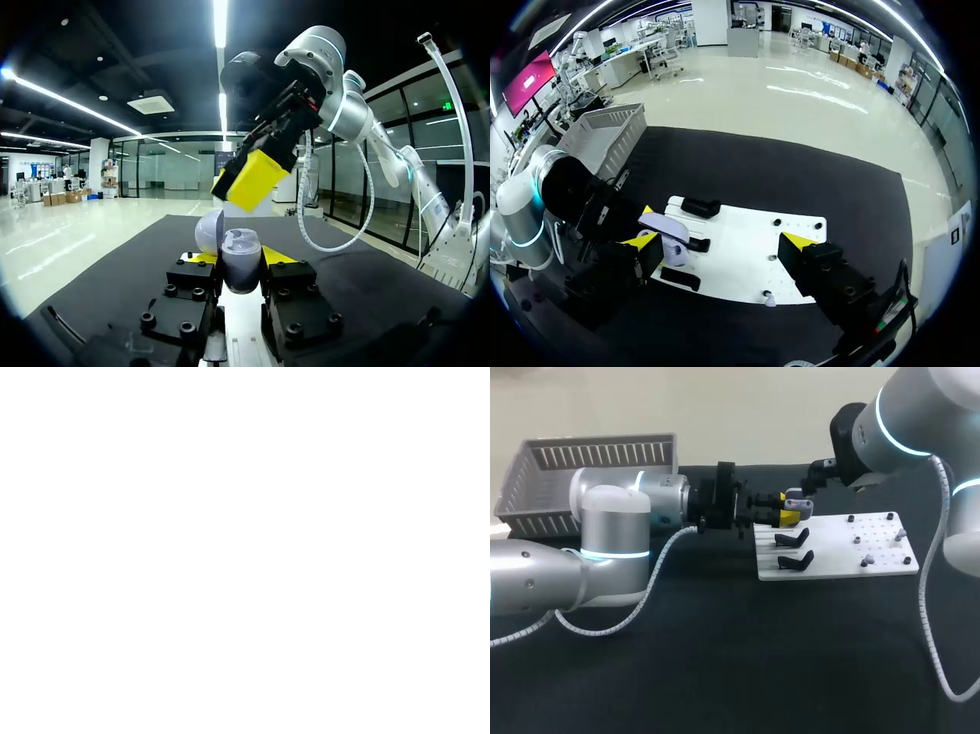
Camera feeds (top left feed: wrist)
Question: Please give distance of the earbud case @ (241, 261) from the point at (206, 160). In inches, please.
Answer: 197.1 inches.

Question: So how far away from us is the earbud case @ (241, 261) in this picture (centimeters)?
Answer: 9.2 centimeters.

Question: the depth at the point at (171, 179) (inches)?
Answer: 189.5 inches.

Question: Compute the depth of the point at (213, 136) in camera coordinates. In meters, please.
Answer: 4.990 meters.

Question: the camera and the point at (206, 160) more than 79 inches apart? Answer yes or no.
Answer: Yes.

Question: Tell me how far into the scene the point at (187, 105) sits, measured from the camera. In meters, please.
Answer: 3.680 meters.

